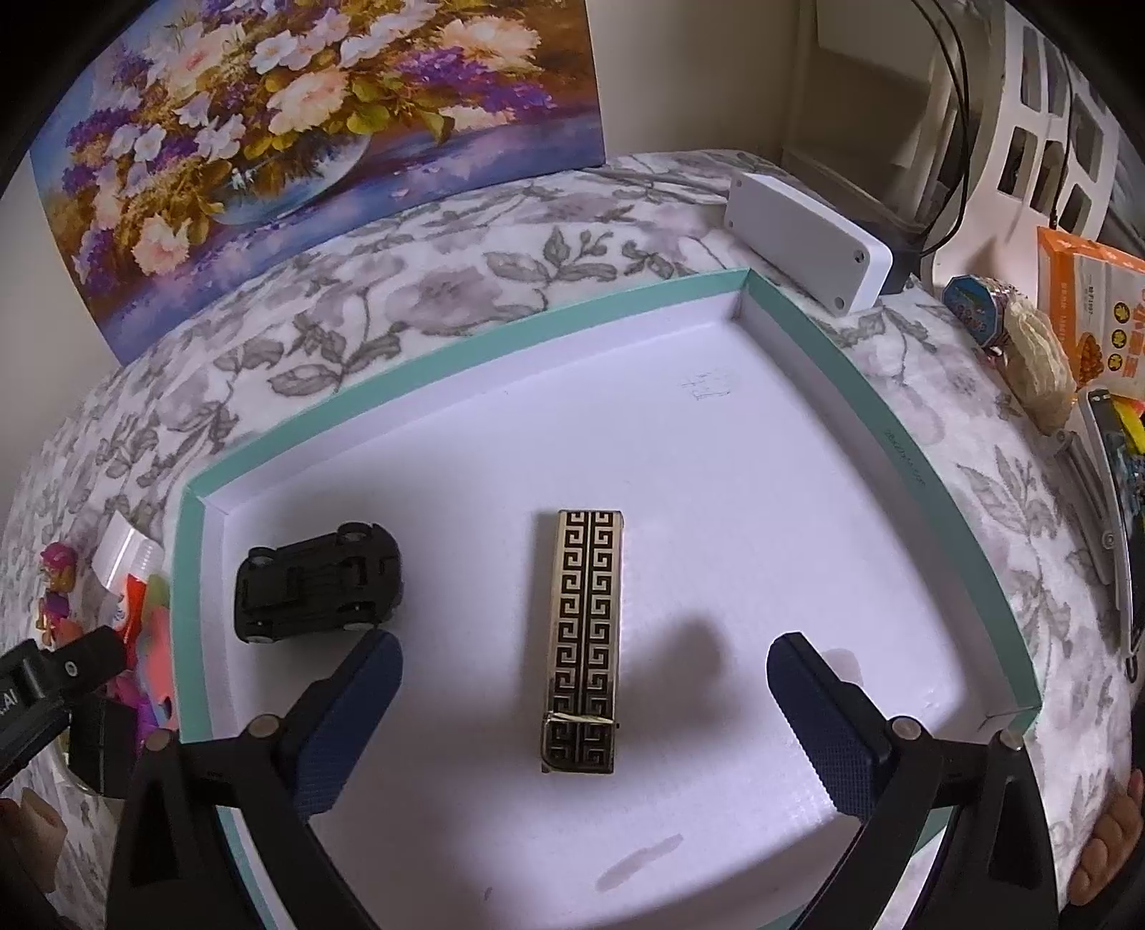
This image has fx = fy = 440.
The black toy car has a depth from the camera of 124 mm.
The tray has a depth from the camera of 151 mm.
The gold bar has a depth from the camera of 106 mm.
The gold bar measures 19 mm across.
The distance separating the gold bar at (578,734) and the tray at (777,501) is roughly 106 mm.
